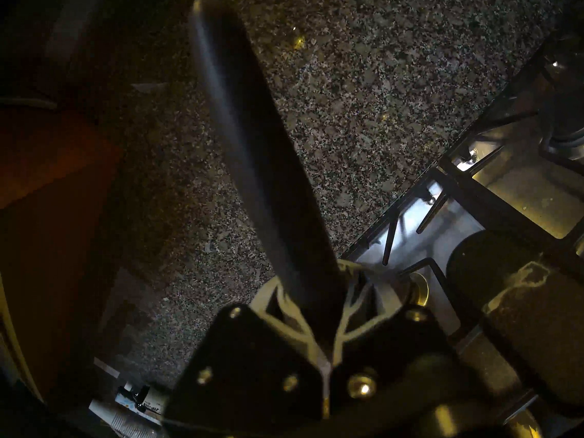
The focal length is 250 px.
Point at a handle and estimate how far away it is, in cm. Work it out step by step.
Position in the image: (261, 158)
Endpoints: (234, 181), (296, 155)
Apparent size = √((296 - 234)² + (181 - 155)²) = 67 px
True size ≈ 2.1 cm
Depth = focal length · true size / apparent size = 250 · 2.1 / 67 = 7.8 cm
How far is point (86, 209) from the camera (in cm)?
39.9
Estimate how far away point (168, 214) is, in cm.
47.1
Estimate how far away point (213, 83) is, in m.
0.071
